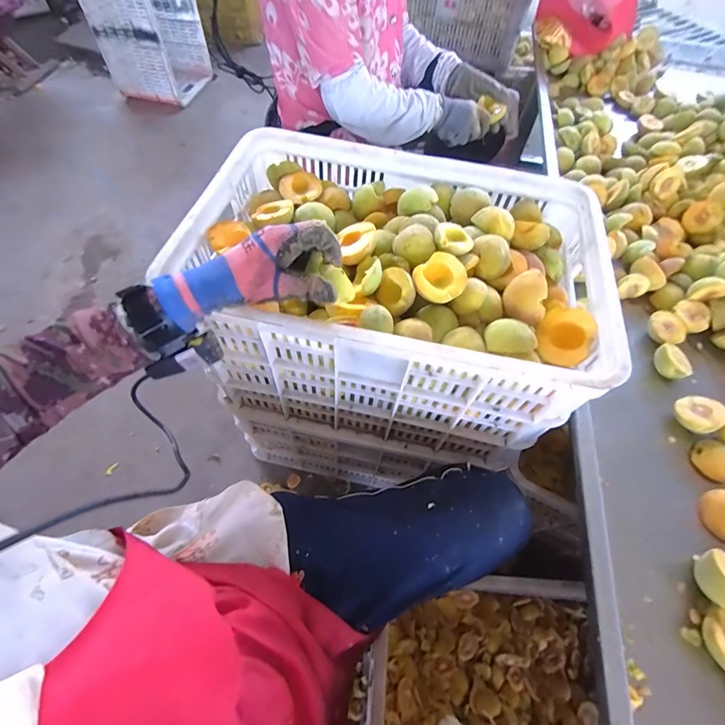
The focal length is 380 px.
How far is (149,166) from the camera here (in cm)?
147.1

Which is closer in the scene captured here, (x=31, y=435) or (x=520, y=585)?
(x=31, y=435)

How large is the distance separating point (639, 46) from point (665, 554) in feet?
4.887

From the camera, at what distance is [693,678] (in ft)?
1.364

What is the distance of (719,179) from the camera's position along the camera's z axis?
791 mm

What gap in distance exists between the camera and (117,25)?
1.487 m

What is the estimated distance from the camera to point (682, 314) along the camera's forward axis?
63.9 centimetres

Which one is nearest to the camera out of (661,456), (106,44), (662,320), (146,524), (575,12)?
(146,524)

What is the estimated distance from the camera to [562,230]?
59.9 centimetres

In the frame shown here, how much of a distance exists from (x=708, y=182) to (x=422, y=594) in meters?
1.009

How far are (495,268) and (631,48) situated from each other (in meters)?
1.243

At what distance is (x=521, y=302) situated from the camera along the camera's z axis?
43.9cm

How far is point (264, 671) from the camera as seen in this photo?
0.330 meters

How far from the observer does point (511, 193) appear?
1.870 ft

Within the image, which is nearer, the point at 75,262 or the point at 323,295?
the point at 323,295

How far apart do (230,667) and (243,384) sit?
1.140 ft

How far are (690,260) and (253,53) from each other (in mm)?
2463

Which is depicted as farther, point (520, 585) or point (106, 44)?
point (106, 44)

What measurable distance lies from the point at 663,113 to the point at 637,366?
0.859 meters

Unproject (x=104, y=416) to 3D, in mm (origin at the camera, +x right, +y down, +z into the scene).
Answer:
(-631, 132, 917)

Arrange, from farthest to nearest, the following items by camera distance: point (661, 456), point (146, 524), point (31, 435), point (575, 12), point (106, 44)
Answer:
point (106, 44) → point (575, 12) → point (661, 456) → point (146, 524) → point (31, 435)

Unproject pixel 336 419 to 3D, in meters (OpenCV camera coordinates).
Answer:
(-0.041, 0.092, 0.605)

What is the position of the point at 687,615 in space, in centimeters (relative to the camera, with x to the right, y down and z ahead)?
(37.5, 29.2, 43.4)
